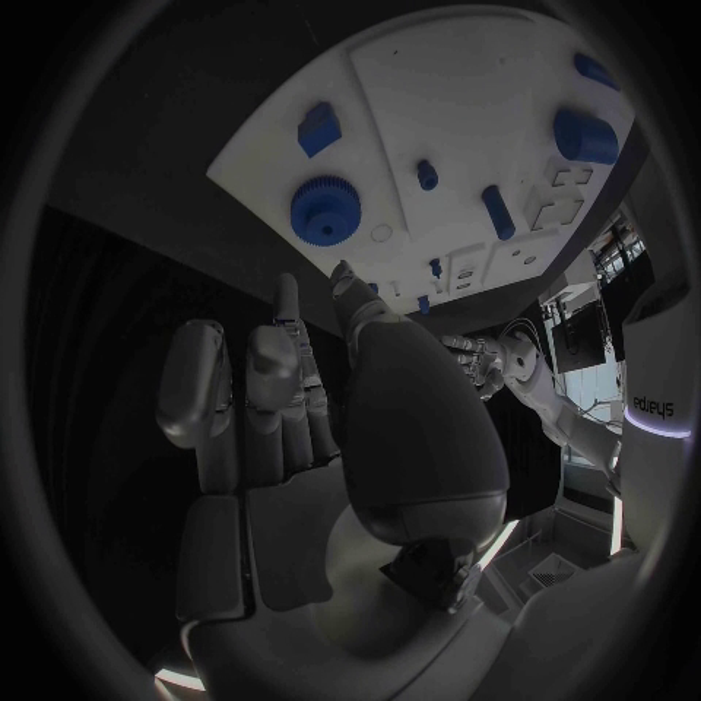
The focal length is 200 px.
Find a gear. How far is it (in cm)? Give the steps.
Position in the image: (326, 209)
Endpoints: (325, 175), (325, 246)
Size in pixels = 246 - 175 = 71 px
True size ≈ 5.0 cm
Depth = focal length * true size / size in pixels = 200 * 5.0 / 71 = 14.1 cm
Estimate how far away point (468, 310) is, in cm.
43.9
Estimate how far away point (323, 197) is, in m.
0.132
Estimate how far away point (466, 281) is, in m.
0.282
